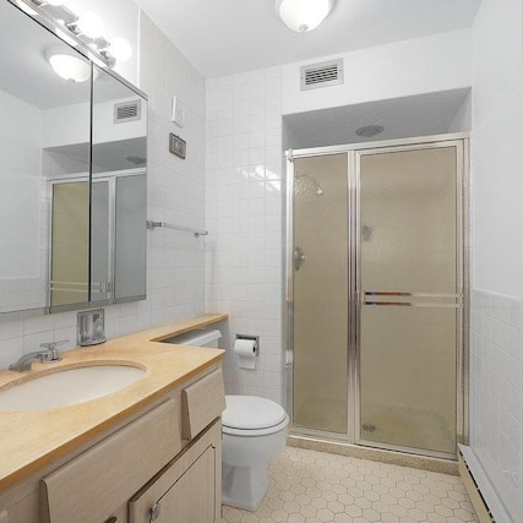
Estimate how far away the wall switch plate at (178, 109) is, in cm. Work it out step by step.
Edge pixels: (178, 97), (177, 126)
Real size ≈ 17.7 cm
Size in the image = √((178 − 177)² + (126 − 97)²) = 29 px
Focal length ≈ 330 px
Distance from the camera = focal length × real size ÷ size in the image = 330 × 17.7 ÷ 29 = 201.4 cm
